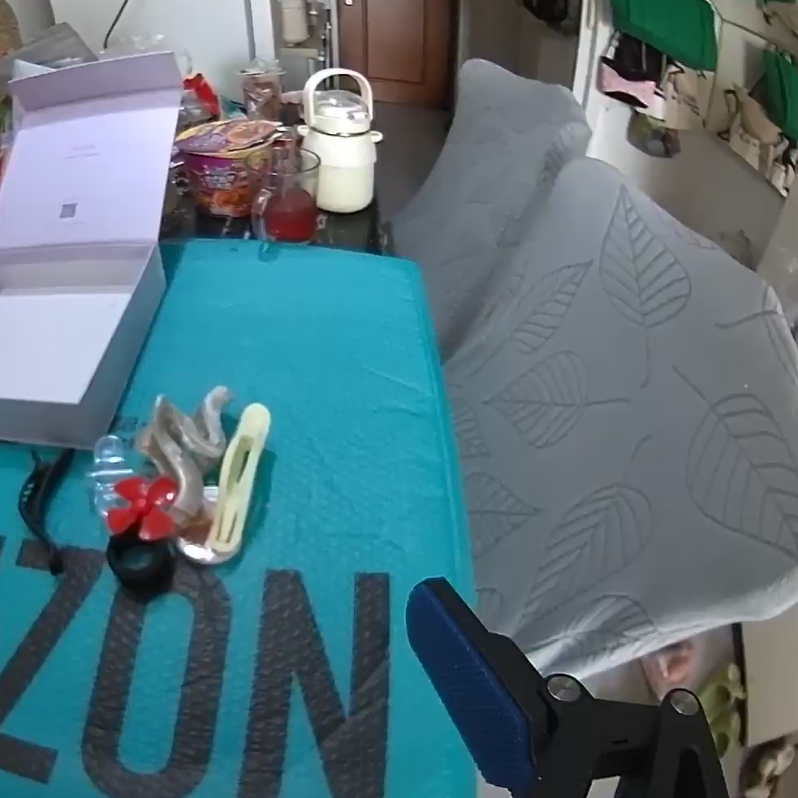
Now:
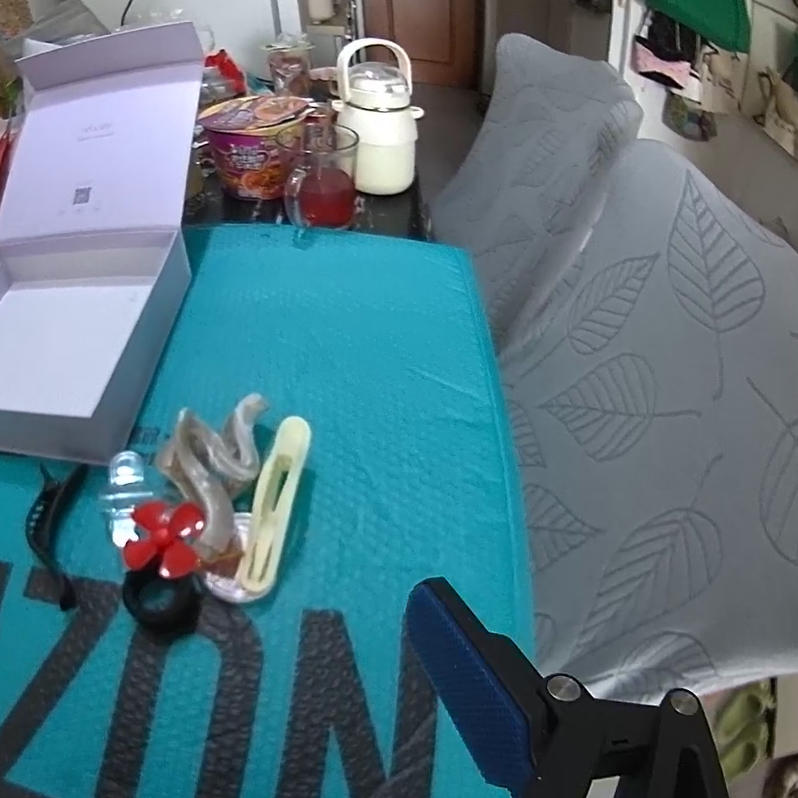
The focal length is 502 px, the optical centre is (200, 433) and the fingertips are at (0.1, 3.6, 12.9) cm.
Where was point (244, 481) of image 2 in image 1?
[213, 458]
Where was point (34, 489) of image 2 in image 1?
[25, 471]
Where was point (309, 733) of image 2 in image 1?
[273, 678]
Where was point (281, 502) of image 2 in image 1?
[244, 476]
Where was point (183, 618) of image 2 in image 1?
[160, 577]
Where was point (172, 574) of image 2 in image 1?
[150, 537]
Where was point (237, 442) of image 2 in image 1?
[206, 426]
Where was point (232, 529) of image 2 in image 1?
[202, 499]
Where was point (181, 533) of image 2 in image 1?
[157, 502]
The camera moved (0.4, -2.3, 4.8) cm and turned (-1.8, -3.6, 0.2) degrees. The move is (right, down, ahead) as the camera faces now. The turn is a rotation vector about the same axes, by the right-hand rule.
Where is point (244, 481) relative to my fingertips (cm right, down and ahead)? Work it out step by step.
In image 1: (213, 458)
Lens distortion: small
Without the rotation = (213, 458) rotated by (1.8, 3.6, -0.2) degrees = (245, 442)
Disparity in y = 442 - 481 = -39 px
Pixels from centre = 442 - 433 = 9 px
Depth = (focal length × move down - pixels from centre × move ahead) / disparity = (502 × (-2.3) - 9 × 4.8) / (-39) = (-1154.6 - 43.2) / (-39) = -1197.8 / (-39) = 30.7 cm
Right of the camera = (x - centre x) × depth / focal length = (244 - 200) × 30.7 / 502 = 2.7 cm
Down from the camera = (y - centre y) × depth / focal length = (481 - 433) × 30.7 / 502 = 2.9 cm
From the fingertips = (right, down, depth) - fingertips = (2.7, 2.9, 30.7) - (0.1, 3.6, 12.9) = (2.6, -0.7, 17.8) cm
Between the fingers? no
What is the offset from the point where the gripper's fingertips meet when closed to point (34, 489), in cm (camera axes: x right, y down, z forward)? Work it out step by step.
In image 1: (25, 471)
Lens distortion: small
Without the rotation = (25, 471) rotated by (1.8, 3.6, -0.2) degrees = (60, 455)
Disparity in y = 455 - 489 = -34 px
Pixels from centre = 455 - 433 = 22 px
Depth = (focal length × move down - pixels from centre × move ahead) / disparity = (502 × (-2.3) - 22 × 4.8) / (-34) = (-1154.6 - 105.6) / (-34) = -1260.2 / (-34) = 37.1 cm
Right of the camera ≈ -12.8 cm
Down from the camera ≈ 4.3 cm
From the fingertips = (right, down, depth) - fingertips = (-12.8, 4.3, 37.1) - (0.1, 3.6, 12.9) = (-12.9, 0.7, 24.2) cm
Between the fingers? no
